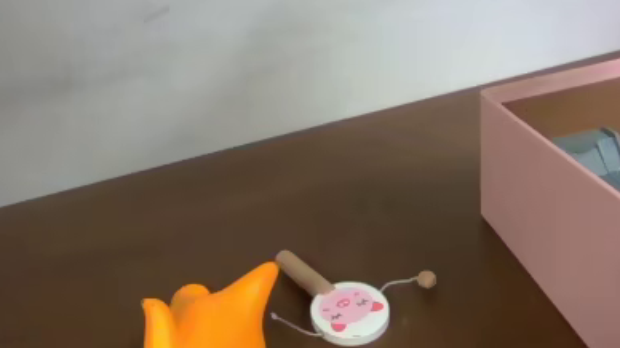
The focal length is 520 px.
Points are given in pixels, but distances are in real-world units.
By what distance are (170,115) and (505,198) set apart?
0.39 m

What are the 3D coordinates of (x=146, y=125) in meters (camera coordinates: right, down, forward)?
(-0.193, -0.058, 0.599)

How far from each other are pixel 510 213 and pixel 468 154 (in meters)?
0.15

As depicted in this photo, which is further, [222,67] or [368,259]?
[222,67]

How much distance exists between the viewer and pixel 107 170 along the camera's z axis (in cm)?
61.3

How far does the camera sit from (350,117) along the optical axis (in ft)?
2.10

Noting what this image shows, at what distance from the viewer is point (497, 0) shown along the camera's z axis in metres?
0.62

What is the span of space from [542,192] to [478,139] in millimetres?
221

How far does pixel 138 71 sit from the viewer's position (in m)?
0.57

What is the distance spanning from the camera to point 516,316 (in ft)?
1.06

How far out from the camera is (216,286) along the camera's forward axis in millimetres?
394

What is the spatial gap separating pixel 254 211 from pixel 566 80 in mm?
267

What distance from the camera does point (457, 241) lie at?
1.297 ft

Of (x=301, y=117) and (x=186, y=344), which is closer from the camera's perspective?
(x=186, y=344)

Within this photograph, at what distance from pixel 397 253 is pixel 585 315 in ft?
0.44

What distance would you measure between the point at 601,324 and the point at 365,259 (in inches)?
6.26

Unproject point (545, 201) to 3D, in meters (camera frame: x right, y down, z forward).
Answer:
(0.134, 0.017, 0.314)

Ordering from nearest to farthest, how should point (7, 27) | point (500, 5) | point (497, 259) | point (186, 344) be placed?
point (186, 344)
point (497, 259)
point (7, 27)
point (500, 5)

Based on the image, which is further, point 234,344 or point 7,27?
point 7,27

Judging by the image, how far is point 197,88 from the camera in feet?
1.95

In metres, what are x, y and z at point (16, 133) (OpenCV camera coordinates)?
(-0.342, -0.049, 0.574)

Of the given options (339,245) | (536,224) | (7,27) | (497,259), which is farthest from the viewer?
(7,27)

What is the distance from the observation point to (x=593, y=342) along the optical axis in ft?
0.94
